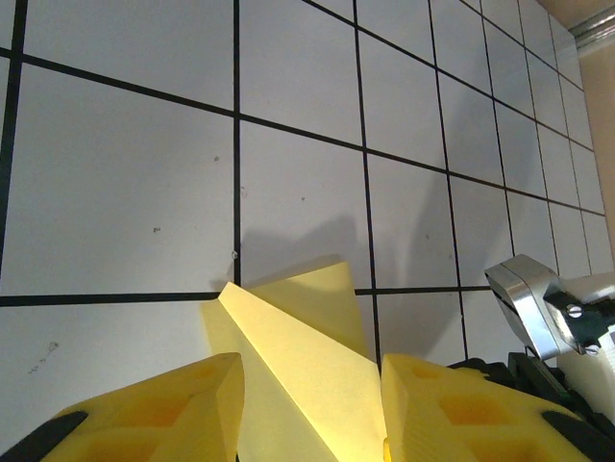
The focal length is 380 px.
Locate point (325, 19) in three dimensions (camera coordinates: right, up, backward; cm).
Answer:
(1.4, 15.2, -27.0)

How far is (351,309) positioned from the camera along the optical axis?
0.239 meters

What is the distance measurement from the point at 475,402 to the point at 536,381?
15.2 centimetres

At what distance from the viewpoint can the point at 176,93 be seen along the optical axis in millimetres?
195

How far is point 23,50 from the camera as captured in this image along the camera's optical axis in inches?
6.22

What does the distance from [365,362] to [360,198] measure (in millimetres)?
107

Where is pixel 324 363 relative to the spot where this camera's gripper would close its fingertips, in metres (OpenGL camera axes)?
(0.009, -0.038, -0.118)

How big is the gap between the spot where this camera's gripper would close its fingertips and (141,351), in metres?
0.105

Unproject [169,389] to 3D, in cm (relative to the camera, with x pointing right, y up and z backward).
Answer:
(-2.6, -3.0, -7.3)

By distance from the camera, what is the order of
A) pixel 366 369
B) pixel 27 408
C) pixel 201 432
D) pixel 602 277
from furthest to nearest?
pixel 366 369
pixel 602 277
pixel 27 408
pixel 201 432

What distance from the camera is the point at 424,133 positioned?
31.8cm

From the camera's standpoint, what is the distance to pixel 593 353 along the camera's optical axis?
0.530ft

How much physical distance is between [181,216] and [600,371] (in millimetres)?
200

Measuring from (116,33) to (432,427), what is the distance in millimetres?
208

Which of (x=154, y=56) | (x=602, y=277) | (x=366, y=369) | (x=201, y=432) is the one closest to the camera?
(x=201, y=432)

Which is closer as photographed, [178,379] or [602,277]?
[178,379]

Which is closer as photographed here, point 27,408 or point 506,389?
point 506,389

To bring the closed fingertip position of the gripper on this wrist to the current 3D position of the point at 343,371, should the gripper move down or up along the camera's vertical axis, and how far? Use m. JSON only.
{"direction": "down", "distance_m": 0.044}

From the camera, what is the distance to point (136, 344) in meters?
0.165

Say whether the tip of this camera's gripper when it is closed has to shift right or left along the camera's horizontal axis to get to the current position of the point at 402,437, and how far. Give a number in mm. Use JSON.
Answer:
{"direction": "right", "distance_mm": 18}

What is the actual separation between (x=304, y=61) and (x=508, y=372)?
0.746 feet

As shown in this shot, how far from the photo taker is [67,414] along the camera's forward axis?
64mm

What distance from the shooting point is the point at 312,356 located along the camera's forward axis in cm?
20.9

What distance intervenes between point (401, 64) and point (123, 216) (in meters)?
0.254

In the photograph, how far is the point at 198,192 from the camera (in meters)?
0.193

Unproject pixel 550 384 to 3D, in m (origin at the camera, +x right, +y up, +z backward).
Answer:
(0.119, -0.073, -0.183)

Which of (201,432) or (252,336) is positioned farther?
(252,336)
